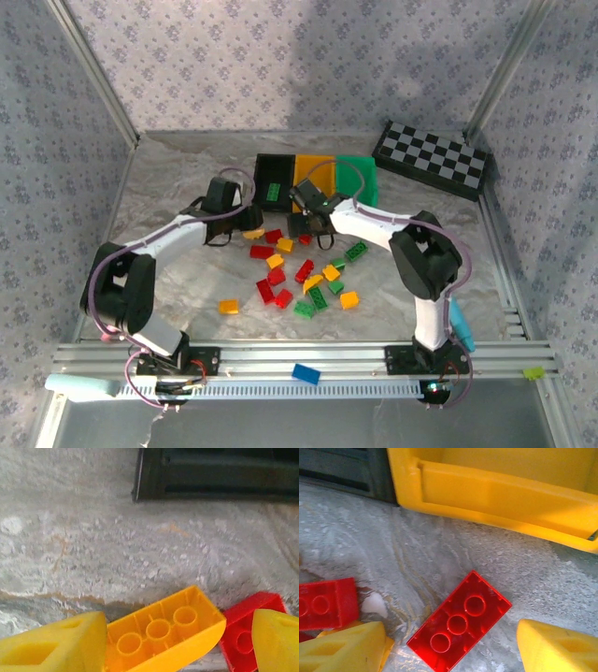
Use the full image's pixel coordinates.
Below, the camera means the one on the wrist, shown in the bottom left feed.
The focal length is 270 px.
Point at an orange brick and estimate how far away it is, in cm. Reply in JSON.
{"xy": [164, 640], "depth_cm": 13.4}
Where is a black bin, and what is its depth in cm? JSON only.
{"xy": [225, 476], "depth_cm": 14.5}
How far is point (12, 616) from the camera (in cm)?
14.0
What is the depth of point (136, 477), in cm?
13.0
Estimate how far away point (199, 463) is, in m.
0.14
